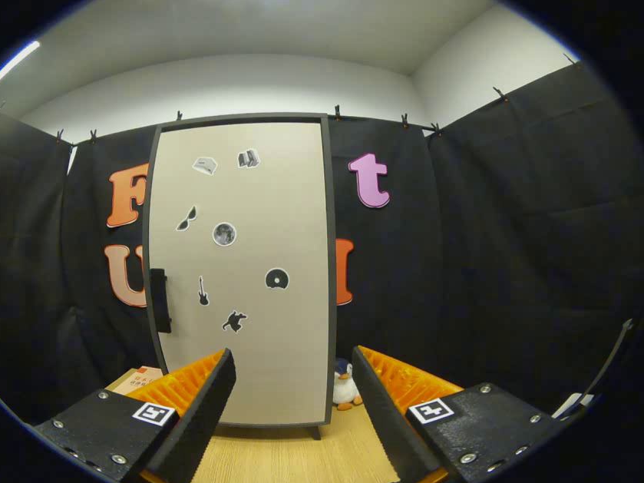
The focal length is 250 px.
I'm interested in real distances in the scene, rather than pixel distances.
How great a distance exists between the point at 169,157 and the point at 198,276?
0.290 metres

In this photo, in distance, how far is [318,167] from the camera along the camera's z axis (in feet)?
1.577

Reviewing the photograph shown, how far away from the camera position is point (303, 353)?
0.455 meters

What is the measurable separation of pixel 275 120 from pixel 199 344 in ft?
1.825

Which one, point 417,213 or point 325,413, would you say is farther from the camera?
point 417,213

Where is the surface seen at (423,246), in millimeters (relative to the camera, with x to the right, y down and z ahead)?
(503, 27, 1177)

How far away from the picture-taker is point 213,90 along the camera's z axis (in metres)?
1.109

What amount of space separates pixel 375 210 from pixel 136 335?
4.271 ft

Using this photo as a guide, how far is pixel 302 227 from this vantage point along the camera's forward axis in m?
0.467

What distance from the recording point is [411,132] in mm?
1251

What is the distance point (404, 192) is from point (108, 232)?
143.9cm

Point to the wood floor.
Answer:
(289, 468)

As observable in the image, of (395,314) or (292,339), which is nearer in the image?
(292,339)

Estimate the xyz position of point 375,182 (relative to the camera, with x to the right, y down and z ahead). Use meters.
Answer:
(0.260, -0.323, 1.155)

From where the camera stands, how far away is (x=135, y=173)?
2.905 ft

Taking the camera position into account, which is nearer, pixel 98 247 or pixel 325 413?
pixel 325 413

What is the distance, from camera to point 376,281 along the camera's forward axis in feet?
3.659

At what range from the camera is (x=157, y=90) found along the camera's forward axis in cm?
100.8
